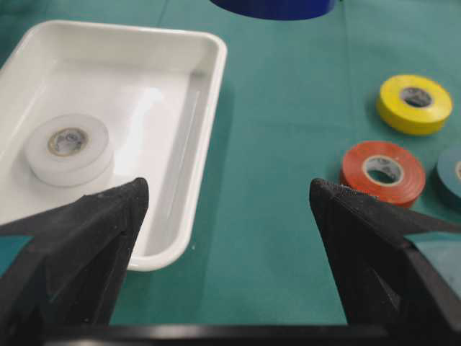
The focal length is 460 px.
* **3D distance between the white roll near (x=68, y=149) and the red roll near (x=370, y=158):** 11.2 inches
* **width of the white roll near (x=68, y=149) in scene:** 2.9 inches
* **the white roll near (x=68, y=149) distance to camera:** 16.9 inches
